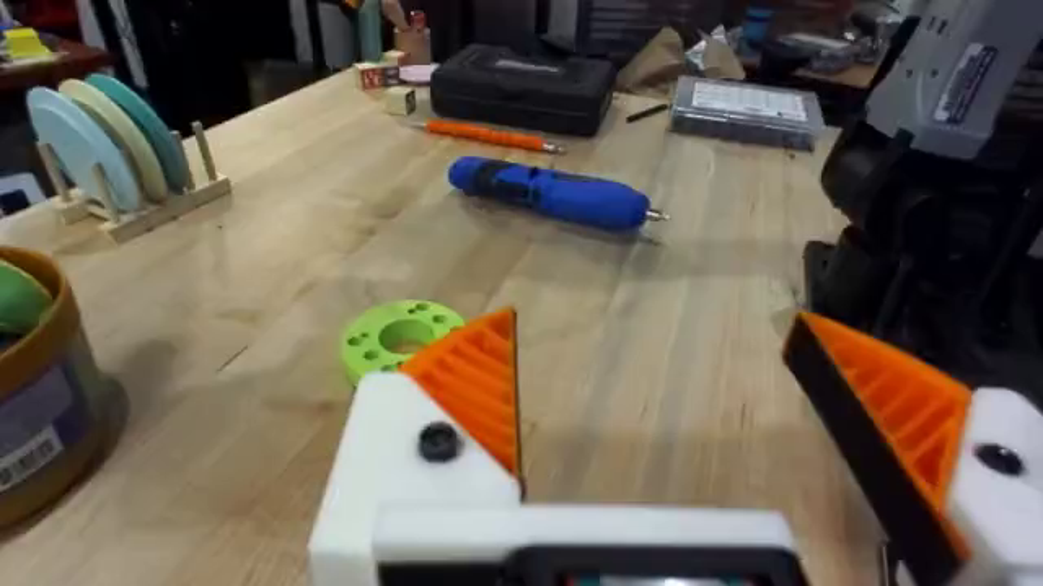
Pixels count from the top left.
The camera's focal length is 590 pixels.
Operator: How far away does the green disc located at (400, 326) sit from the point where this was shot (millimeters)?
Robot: That's 416 millimeters.
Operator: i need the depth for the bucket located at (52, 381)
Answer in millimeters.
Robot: It's 283 millimeters away.
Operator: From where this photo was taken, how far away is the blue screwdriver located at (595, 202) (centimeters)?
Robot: About 55.3 centimeters from the camera.
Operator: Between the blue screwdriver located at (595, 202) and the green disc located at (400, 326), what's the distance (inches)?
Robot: 9.2 inches
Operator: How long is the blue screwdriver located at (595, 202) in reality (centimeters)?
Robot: About 22.6 centimeters.
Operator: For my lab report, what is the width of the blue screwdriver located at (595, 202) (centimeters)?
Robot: 4.3 centimeters or so.
